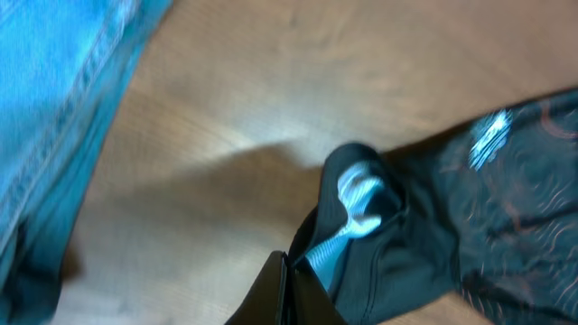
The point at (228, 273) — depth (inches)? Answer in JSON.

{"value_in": 10.0}

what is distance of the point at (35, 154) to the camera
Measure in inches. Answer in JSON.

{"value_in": 6.7}

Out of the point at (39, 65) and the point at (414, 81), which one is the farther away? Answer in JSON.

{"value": "point at (414, 81)"}

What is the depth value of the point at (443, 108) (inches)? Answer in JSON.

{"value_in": 12.5}

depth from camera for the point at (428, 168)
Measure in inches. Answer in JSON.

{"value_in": 12.3}

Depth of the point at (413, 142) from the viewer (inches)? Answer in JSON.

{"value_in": 12.1}

